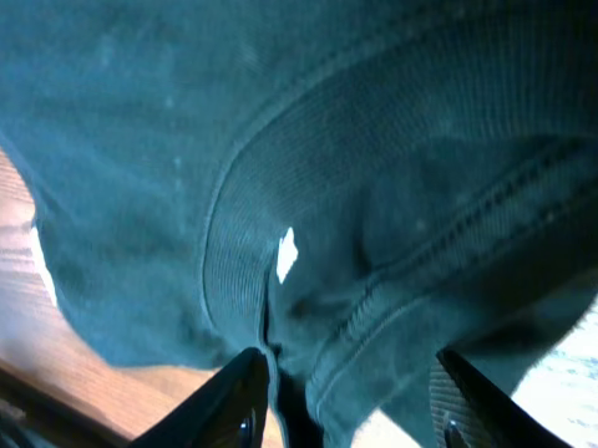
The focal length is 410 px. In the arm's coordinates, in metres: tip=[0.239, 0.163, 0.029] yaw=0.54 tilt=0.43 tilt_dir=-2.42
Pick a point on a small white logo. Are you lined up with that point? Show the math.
Small white logo: at (289, 253)
Where the gripper would land: (380, 311)
Gap right in the picture: about -0.025 m
Gap up in the picture: about 0.015 m
Picture right, in the arm's axes = (cos(yaw), sin(yaw)) = (cos(0.54), sin(0.54)) = (0.858, 0.514)
Picture up, in the arm's axes = (-sin(yaw), cos(yaw)) = (-0.514, 0.858)
Move = gap right * picture right + gap up * picture up = -0.025 * (0.858, 0.514) + 0.015 * (-0.514, 0.858) = (-0.029, 0.000) m
Goal = tip + move = (0.239, 0.163) + (-0.029, 0.000) = (0.210, 0.163) m
Length of the move = sqrt((-0.029)^2 + 0.000^2) = 0.029 m
Lined up (within 0.02 m)? 0.029 >= 0.02, so no
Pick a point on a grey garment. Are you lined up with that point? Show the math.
Grey garment: at (502, 194)
Where the gripper would land: (380, 311)
Gap right in the picture: about 0.025 m
Gap up in the picture: about 0.038 m
Picture right, in the arm's axes = (cos(yaw), sin(yaw)) = (cos(0.54), sin(0.54)) = (0.858, 0.514)
Picture up, in the arm's axes = (-sin(yaw), cos(yaw)) = (-0.514, 0.858)
Move = gap right * picture right + gap up * picture up = 0.025 * (0.858, 0.514) + 0.038 * (-0.514, 0.858) = (0.002, 0.045) m
Goal = tip + move = (0.239, 0.163) + (0.002, 0.045) = (0.241, 0.208) m
Length of the move = sqrt(0.002^2 + 0.045^2) = 0.045 m
Lined up (within 0.02 m)? 0.045 >= 0.02, so no
